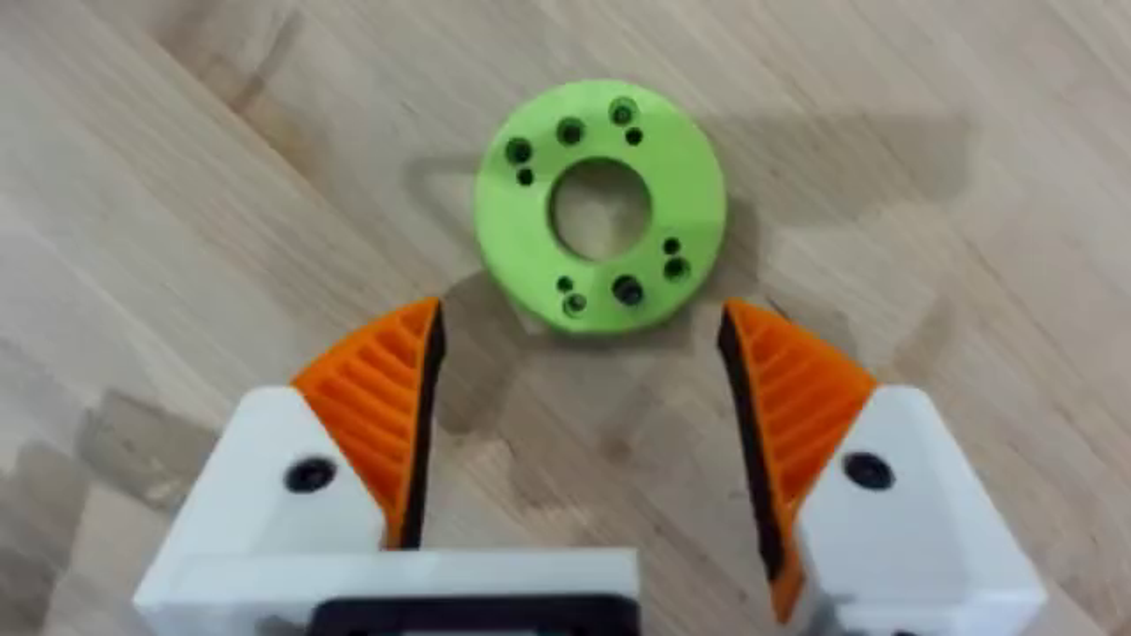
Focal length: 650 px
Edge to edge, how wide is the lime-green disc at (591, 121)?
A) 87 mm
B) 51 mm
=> A
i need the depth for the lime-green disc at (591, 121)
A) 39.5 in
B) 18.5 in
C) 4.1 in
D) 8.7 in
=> D
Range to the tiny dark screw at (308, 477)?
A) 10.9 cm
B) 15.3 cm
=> B
